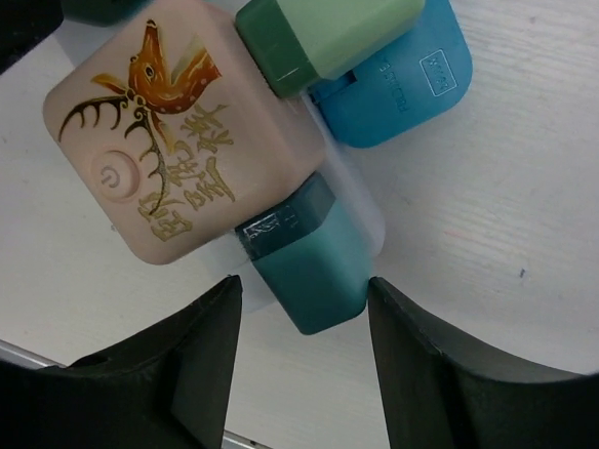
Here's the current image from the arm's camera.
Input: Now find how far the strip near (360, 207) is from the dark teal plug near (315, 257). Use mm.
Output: 47 millimetres
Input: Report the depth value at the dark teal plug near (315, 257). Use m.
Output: 0.122 metres
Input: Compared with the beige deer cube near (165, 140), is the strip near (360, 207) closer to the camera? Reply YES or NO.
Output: NO
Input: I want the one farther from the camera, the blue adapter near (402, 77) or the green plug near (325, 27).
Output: The blue adapter
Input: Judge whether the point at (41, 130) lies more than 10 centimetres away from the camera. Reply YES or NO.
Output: YES
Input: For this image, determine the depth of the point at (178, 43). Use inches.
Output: 3.8 inches
